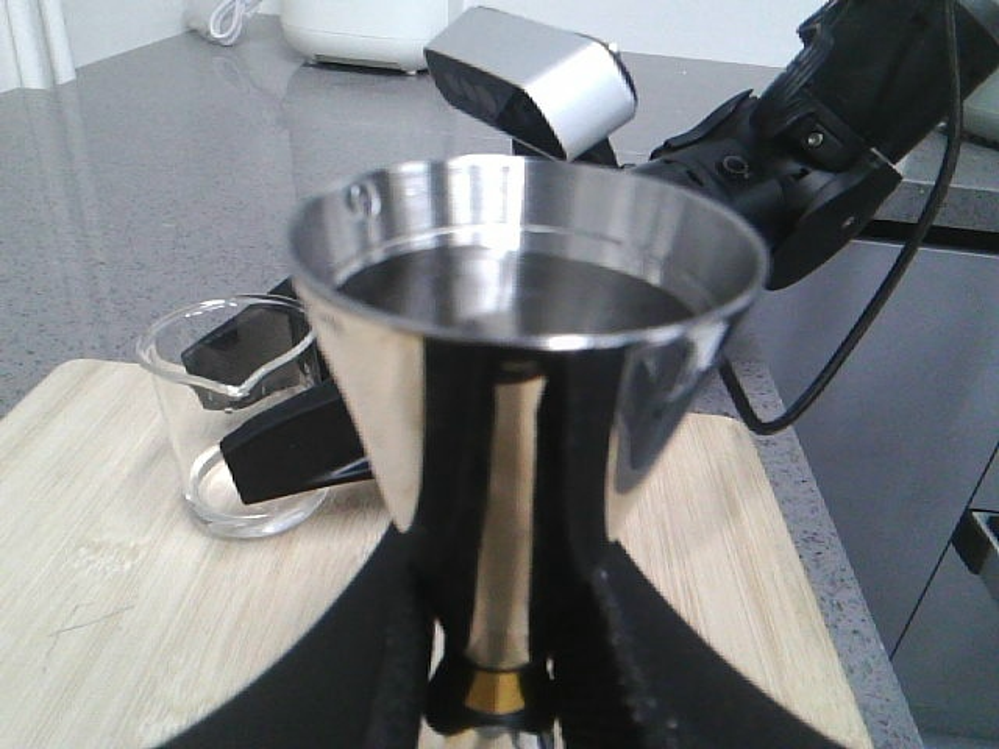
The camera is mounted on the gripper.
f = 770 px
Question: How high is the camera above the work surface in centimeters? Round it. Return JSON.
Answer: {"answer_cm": 20}

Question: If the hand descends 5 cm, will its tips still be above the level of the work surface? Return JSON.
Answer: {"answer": true}

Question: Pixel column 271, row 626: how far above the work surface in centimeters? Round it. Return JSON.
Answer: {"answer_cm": 2}

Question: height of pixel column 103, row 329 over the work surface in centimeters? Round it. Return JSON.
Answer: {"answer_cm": 0}

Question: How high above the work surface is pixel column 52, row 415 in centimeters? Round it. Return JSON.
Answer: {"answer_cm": 2}

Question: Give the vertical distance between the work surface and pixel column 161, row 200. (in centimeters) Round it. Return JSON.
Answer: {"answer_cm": 0}

